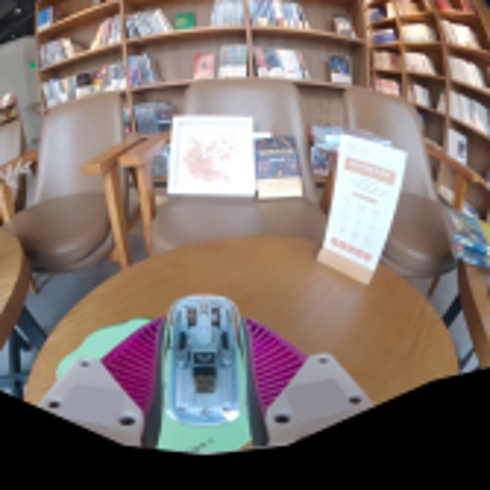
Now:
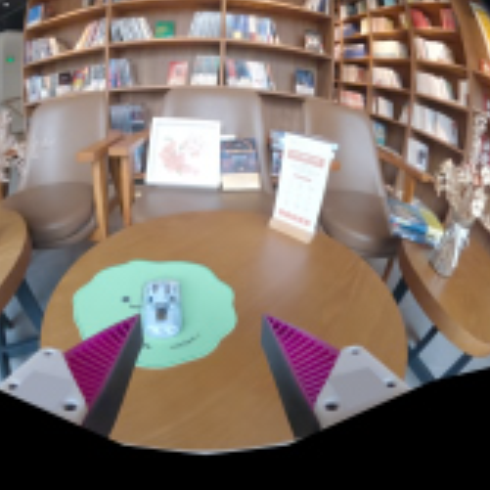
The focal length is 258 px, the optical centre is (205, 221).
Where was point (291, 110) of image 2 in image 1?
[329, 100]
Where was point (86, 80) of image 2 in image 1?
[106, 80]
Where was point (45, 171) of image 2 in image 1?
[60, 182]
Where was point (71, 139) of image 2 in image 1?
[86, 146]
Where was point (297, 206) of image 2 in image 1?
[356, 236]
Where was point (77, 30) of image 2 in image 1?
[92, 29]
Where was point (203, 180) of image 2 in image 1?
[236, 187]
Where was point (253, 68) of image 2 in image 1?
[284, 57]
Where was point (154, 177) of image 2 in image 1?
[178, 186]
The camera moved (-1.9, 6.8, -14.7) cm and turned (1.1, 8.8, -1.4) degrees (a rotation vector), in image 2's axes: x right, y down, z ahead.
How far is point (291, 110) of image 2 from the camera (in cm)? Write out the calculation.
Match in image 1: (329, 100)
Lens distortion: too large to triangulate
Estimated depth ≈ 204.8 cm
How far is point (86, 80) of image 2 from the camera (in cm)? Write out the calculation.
Match in image 1: (106, 80)
Lens distortion: too large to triangulate
Estimated depth ≈ 174.2 cm
